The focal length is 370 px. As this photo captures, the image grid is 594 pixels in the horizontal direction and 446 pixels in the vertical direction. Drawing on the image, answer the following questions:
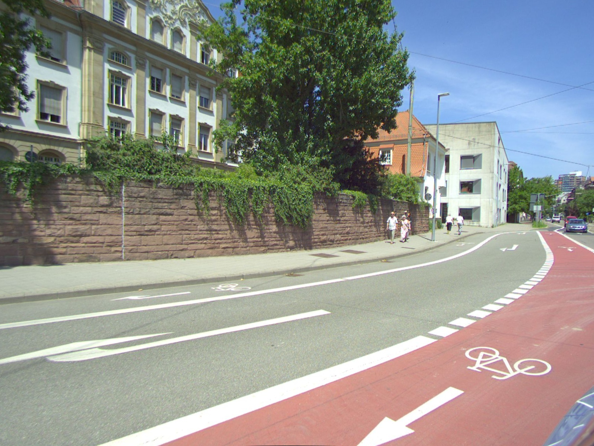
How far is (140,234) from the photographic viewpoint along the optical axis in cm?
1076

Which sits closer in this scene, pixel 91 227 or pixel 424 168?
pixel 91 227

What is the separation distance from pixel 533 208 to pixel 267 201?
74.6 m

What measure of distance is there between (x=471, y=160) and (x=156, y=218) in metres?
49.4

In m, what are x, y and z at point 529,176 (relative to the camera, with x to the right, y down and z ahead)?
(48.12, -9.22, 76.69)

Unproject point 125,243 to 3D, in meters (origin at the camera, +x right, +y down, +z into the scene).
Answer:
(-4.93, 0.57, 10.52)

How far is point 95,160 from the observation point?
429 inches

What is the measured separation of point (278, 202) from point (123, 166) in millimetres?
5349

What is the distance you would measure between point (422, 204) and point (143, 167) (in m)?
22.5

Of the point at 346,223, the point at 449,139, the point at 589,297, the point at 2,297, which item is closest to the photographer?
the point at 2,297

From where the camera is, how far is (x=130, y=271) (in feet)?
29.8

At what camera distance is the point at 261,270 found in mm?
10043

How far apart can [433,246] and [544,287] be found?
10.7m

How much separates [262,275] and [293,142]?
10.2 metres

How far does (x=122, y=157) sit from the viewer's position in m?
10.7

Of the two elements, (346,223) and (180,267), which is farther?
(346,223)

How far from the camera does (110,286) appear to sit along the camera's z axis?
24.5 ft

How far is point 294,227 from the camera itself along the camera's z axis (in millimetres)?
14464

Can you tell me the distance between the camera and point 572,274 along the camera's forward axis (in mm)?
10269

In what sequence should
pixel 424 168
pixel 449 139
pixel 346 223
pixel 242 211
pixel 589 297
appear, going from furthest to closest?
pixel 449 139 → pixel 424 168 → pixel 346 223 → pixel 242 211 → pixel 589 297

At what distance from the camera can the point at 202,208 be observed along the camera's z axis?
460 inches

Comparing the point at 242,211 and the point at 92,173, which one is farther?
the point at 242,211

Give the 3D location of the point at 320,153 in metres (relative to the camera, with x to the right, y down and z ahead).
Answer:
(1.31, -3.71, 20.37)
